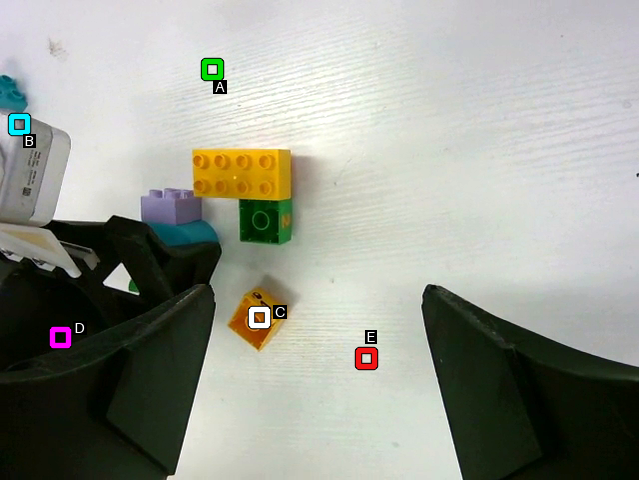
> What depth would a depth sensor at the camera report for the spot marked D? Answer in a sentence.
The spot marked D sits about 19.2cm away.
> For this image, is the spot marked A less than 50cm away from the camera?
yes
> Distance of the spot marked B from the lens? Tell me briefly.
Looks like 14.9cm.
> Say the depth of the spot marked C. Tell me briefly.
Roughly 28.3cm.
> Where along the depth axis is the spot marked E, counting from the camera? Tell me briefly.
Looks like 28.2cm.
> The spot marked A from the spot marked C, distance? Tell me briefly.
About 18.2cm, straight-line.
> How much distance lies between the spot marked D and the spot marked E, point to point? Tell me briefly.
19.0cm or so.
